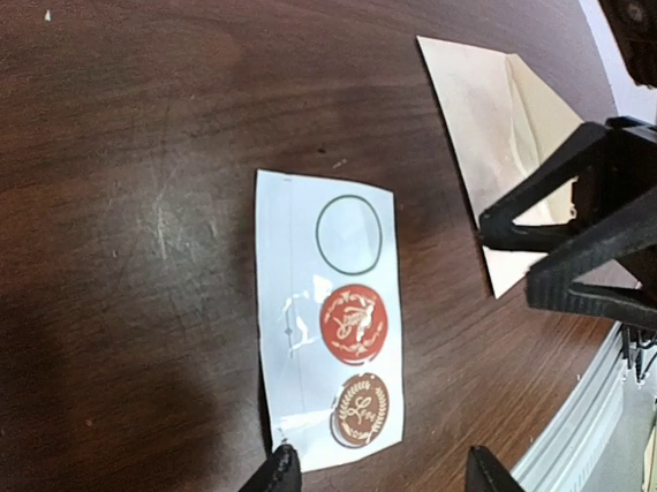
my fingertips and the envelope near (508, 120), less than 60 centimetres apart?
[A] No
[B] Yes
B
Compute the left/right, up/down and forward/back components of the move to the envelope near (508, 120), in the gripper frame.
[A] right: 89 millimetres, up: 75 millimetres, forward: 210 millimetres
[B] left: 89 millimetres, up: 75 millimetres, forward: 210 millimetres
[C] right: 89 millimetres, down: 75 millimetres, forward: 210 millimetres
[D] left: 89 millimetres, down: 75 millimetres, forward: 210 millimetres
A
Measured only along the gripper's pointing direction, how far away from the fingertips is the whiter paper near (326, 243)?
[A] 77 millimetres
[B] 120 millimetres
A
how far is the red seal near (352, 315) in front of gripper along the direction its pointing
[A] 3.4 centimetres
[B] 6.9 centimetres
B
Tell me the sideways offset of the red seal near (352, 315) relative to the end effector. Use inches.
left: 0.5 inches
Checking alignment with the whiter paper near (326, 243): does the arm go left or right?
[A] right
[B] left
B
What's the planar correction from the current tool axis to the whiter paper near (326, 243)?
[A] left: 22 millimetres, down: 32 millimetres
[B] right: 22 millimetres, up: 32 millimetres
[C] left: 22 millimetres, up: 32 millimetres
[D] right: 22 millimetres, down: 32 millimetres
C
